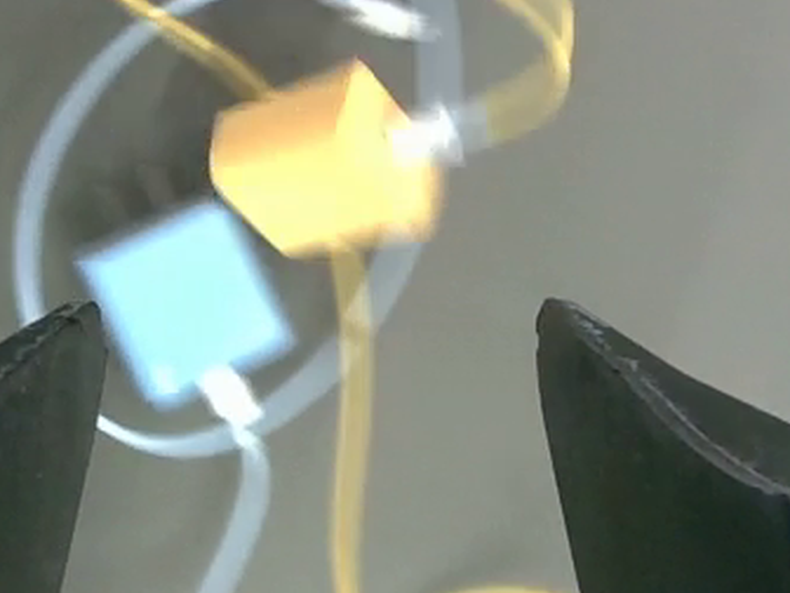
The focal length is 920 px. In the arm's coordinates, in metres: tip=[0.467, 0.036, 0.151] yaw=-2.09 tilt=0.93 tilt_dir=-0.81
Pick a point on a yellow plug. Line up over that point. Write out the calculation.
Yellow plug: at (311, 163)
Going straight down, the gripper lands at: (192, 281)
Error right in the image: about 0.026 m
Error up in the image: about 0.030 m
Image right, in the arm's axes = (cos(yaw), sin(yaw)) = (cos(-2.09), sin(-2.09)) = (-0.496, -0.868)
Image up, in the arm's axes = (-sin(yaw), cos(yaw)) = (0.868, -0.496)
Move = error right * image right + error up * image up = 0.026 * (-0.496, -0.868) + 0.030 * (0.868, -0.496) = (0.013, -0.037) m
Target = tip + move = (0.467, 0.036) + (0.013, -0.037) = (0.480, -0.001) m
Distance to move = sqrt(0.013^2 + (-0.037)^2) = 0.039 m
Already lined up (within 0.02 m)? 0.039 >= 0.02, so no
